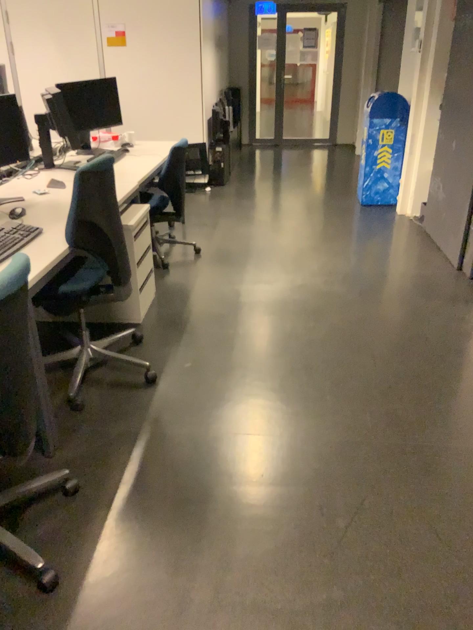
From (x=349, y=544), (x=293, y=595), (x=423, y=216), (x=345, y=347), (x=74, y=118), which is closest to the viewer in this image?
(x=293, y=595)

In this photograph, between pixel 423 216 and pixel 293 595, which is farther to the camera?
pixel 423 216

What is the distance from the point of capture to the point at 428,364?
2.72m

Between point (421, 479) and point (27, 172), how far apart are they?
2908mm

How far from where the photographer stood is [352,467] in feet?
6.70

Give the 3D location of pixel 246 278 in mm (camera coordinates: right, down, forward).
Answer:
(78, -215, 3770)

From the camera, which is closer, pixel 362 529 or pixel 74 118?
pixel 362 529

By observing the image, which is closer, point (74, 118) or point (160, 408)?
point (160, 408)

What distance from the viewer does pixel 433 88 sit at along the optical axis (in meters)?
4.25

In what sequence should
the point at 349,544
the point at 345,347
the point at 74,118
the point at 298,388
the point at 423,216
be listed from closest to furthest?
the point at 349,544 → the point at 298,388 → the point at 345,347 → the point at 74,118 → the point at 423,216

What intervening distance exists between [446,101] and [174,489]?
12.1 feet

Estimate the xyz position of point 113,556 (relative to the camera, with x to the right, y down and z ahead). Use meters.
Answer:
(-0.39, 0.79, 1.69)

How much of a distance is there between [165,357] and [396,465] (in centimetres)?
130

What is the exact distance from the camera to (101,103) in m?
4.15

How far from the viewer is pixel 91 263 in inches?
91.9

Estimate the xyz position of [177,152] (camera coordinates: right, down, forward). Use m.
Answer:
(-0.43, -1.16, 3.93)

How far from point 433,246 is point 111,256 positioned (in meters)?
2.96

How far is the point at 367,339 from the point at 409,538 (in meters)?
1.36

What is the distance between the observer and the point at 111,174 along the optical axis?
2227 millimetres

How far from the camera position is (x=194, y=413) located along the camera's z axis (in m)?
2.36

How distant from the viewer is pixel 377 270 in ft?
12.8

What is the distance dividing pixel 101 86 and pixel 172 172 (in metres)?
0.95

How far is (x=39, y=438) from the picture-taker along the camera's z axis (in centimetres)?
186
